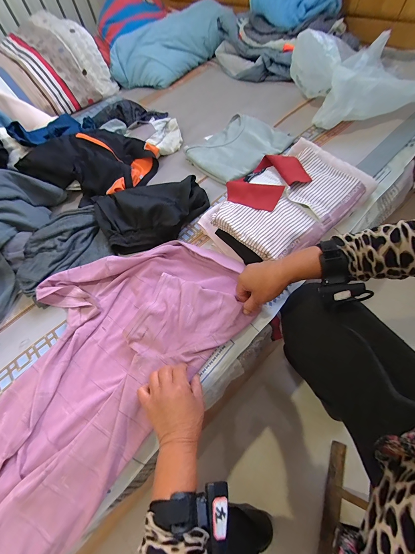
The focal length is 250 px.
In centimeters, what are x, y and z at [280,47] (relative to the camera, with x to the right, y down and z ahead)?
(25.1, -78.6, 87.2)

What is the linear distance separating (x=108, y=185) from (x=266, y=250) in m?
0.516

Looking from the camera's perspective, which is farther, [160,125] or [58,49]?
[58,49]

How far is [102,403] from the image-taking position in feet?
1.433

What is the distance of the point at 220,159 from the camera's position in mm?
713

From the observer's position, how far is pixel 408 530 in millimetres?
240

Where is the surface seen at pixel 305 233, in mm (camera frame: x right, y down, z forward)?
(196, -87, 509)

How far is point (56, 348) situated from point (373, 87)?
96.3cm

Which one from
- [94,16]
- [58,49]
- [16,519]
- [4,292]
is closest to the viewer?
[16,519]

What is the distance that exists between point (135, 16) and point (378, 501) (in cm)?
178.8

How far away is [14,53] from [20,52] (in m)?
0.025

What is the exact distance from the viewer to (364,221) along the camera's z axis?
24.84 inches

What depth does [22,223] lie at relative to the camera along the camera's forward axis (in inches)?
24.03

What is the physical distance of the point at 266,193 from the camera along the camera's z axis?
52.9cm

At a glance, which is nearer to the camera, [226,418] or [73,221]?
[73,221]

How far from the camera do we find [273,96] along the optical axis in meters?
0.900

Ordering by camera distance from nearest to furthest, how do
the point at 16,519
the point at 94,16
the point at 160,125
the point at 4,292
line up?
the point at 16,519 < the point at 4,292 < the point at 160,125 < the point at 94,16

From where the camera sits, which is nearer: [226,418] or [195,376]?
[195,376]

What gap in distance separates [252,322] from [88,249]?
430 millimetres

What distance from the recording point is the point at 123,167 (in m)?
0.710

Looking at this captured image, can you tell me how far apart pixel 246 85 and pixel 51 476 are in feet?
3.954

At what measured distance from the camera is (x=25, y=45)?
1.038 meters

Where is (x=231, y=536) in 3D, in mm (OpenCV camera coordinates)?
(55, 597, 586)
